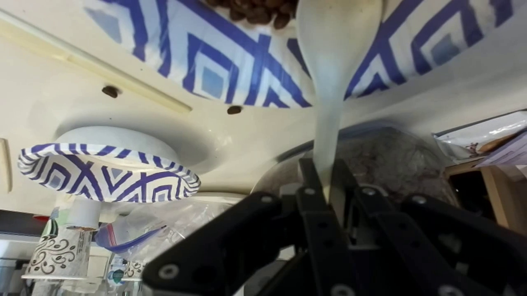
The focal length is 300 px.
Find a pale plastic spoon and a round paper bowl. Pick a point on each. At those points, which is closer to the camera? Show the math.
Pale plastic spoon: pixel (337, 23), depth ≈ 12.9 cm
Round paper bowl: pixel (108, 163), depth ≈ 32.7 cm
Compare the depths: 12.9 < 32.7
Closer: pale plastic spoon
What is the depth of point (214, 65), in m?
0.143
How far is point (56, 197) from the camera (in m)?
0.469
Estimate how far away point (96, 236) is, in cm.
45.7
